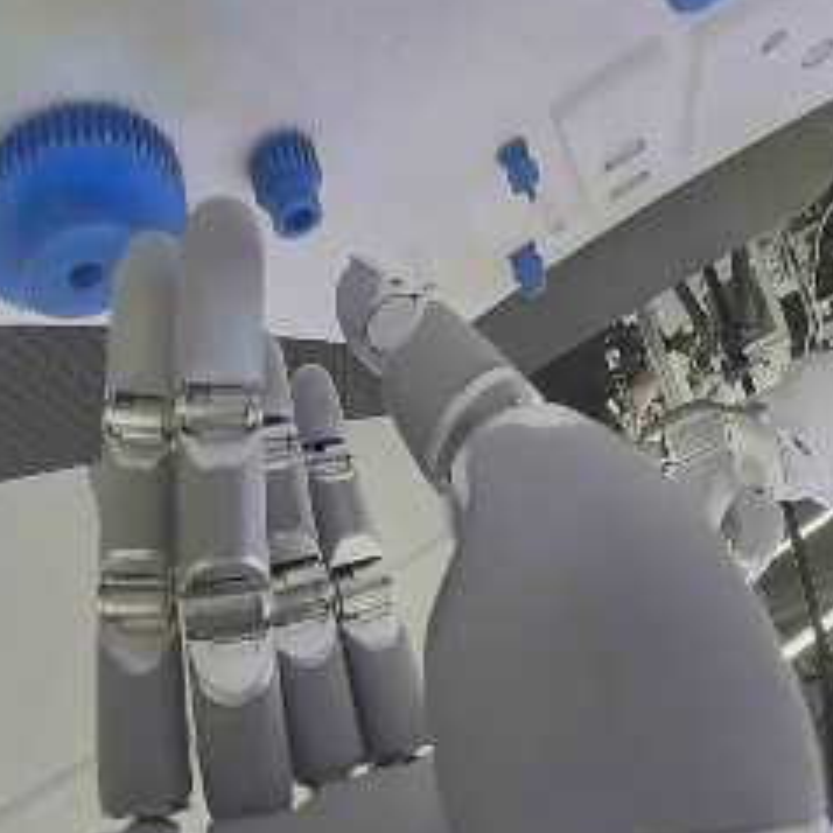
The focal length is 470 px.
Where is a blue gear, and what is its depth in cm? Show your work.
Position in the image: (288, 176)
Opposite edges: (275, 133), (300, 235)
Size in pixels = sqrt((300 - 275)^2 + (235 - 133)^2) = 105 px
Real size ≈ 2.6 cm
Distance = focal length * real size / size in pixels = 470 * 2.6 / 105 = 11.6 cm
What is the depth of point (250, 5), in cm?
7.9
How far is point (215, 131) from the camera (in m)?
0.106
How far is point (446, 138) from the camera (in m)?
0.158
